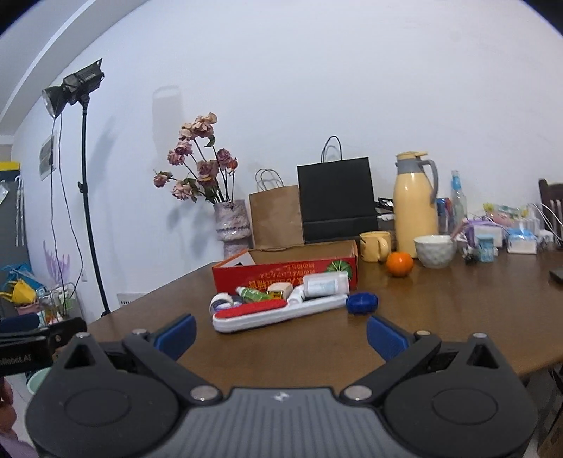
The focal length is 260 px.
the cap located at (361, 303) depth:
40.6 centimeters
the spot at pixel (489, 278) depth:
43.6 centimeters
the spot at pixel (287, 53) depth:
88.1 centimeters
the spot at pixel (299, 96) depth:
91.5 centimeters
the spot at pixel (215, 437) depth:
4.1 centimeters
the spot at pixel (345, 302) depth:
45.4 centimeters
